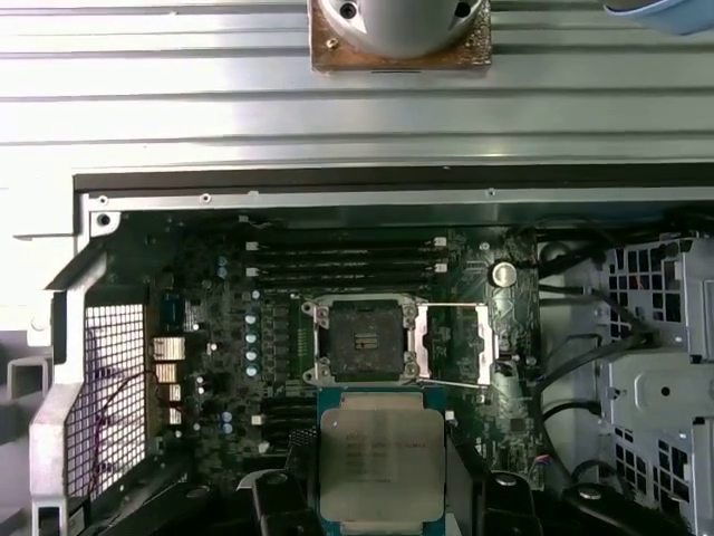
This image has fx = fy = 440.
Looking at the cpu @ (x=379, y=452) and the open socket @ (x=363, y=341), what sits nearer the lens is the cpu.
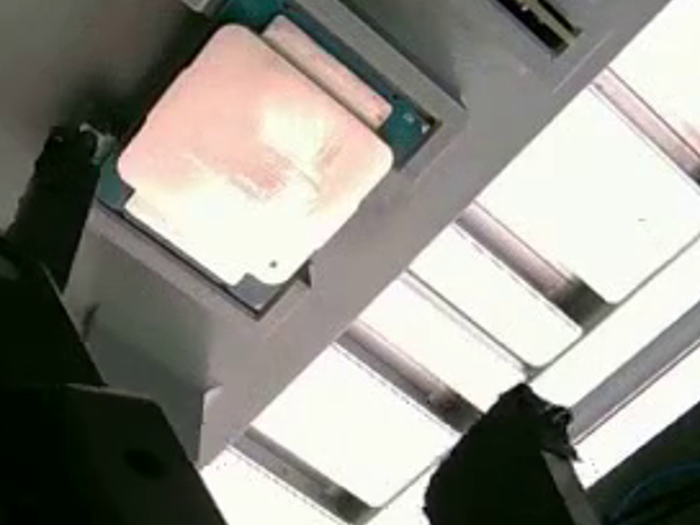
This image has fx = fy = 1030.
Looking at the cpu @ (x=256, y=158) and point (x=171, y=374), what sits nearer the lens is the cpu @ (x=256, y=158).
